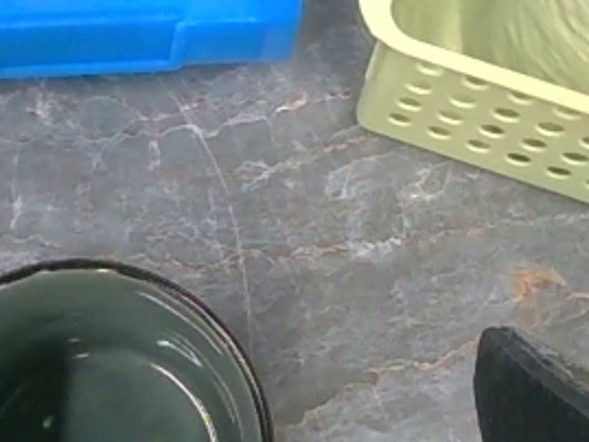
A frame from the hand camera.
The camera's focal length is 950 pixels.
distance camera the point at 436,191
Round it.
I'd estimate 0.36m.
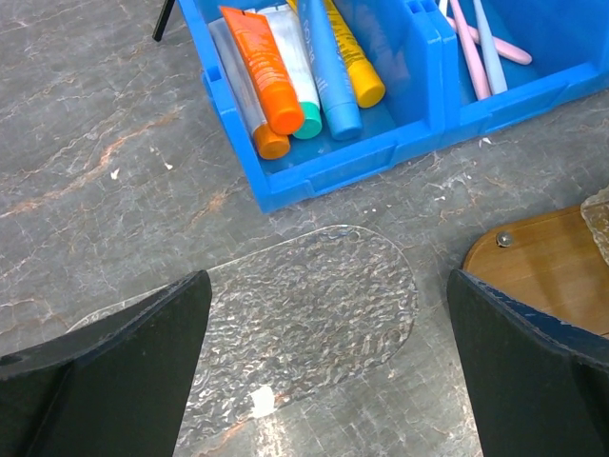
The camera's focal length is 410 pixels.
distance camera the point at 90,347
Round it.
I'd estimate 0.08m.
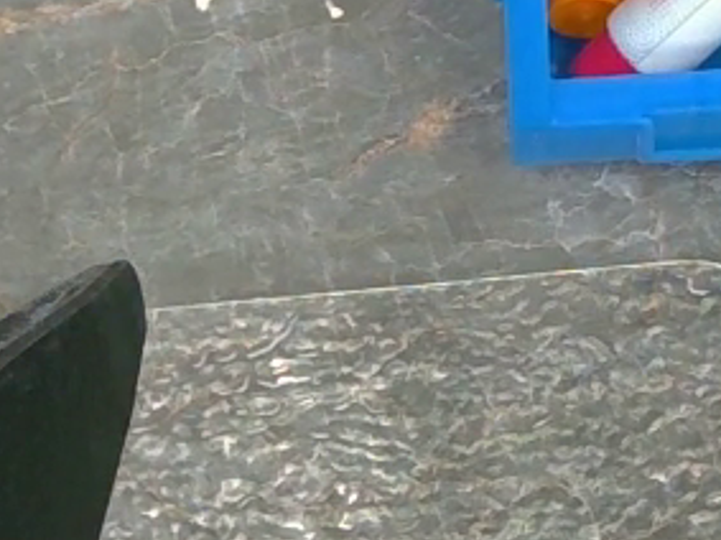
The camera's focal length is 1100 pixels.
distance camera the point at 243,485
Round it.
I'd estimate 0.35m.
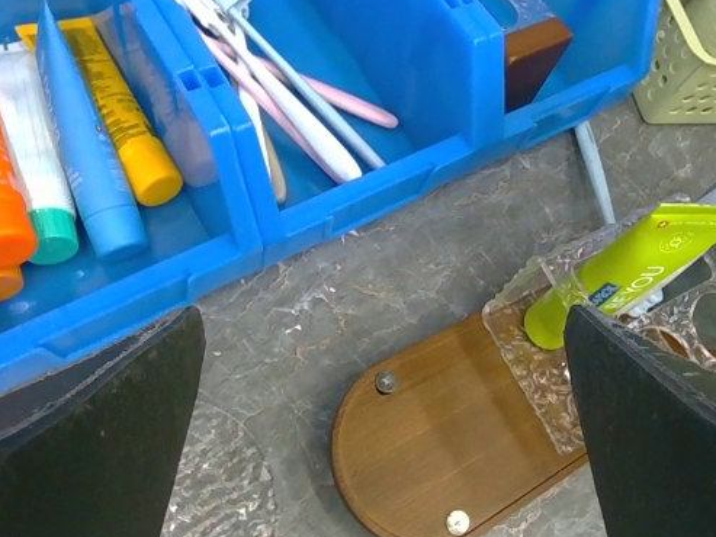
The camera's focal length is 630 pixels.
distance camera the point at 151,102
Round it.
I'd estimate 0.35m.
